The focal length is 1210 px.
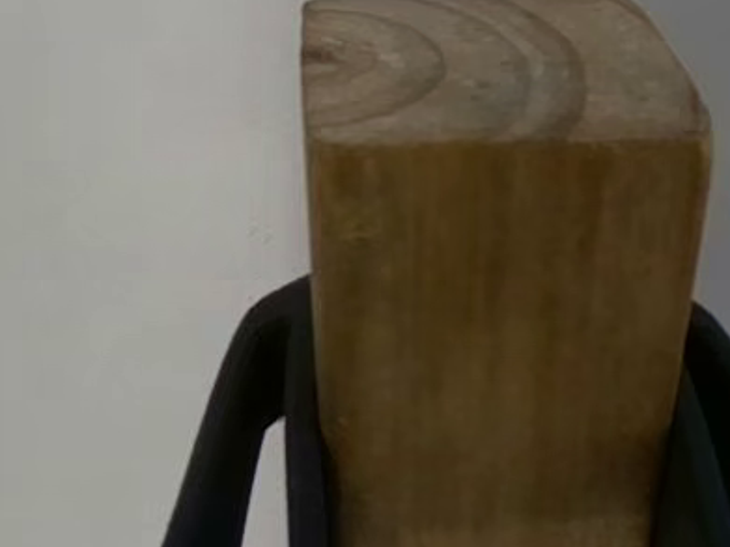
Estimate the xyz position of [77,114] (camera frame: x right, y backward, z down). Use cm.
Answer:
(-3.9, -16.5, -2.1)

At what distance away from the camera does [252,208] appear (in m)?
0.166

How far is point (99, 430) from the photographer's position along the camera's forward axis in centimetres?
18.2

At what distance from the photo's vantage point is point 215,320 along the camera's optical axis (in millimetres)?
173

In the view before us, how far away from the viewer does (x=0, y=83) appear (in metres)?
0.165

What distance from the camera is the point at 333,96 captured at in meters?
0.094

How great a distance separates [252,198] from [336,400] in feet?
0.237

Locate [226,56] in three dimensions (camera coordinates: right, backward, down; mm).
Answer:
(-18, -159, -28)

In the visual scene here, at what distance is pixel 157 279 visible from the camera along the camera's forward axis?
0.172m

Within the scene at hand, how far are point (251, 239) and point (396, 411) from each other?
7.4cm

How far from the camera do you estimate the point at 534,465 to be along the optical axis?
0.100 metres

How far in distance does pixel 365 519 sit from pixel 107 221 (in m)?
0.081

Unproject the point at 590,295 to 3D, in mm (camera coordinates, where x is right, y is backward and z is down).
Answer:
(17, -93, 2)

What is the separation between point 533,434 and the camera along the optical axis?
0.324 ft

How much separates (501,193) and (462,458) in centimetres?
2.4

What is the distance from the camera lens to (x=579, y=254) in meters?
0.091
